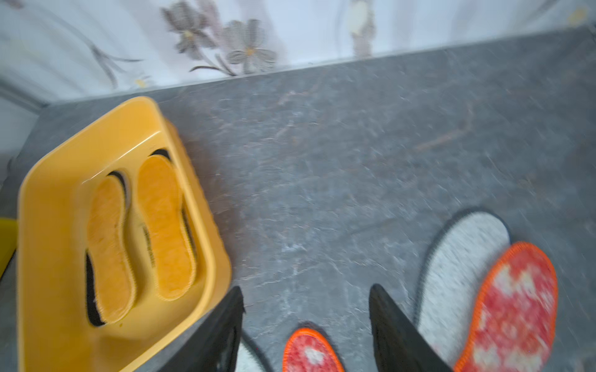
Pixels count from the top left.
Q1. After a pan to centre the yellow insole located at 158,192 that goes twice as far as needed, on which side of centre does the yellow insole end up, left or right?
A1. right

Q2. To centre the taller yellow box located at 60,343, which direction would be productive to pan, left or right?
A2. left

